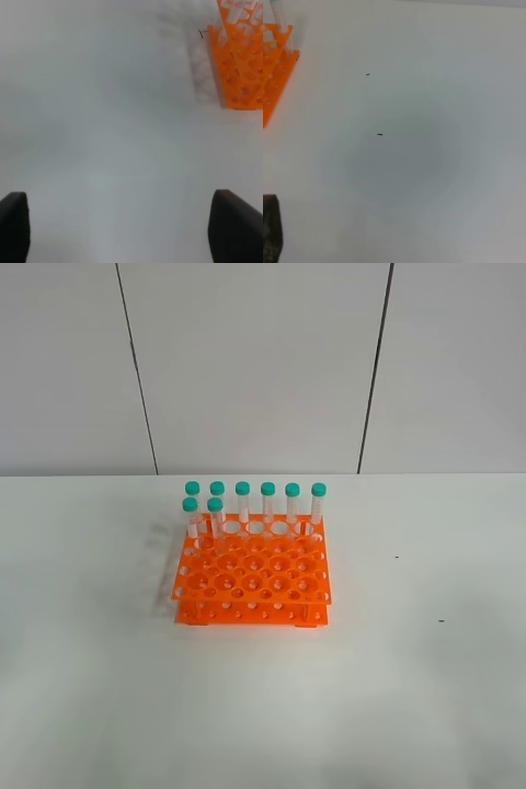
Looking down the gripper's axis, how far ahead of the tips is the rack at pixel (251,66)? Round it.
About 31 cm along the axis.
The rack at pixel (251,66) sits on which side of the fingers, left or right?
Right, that's it.
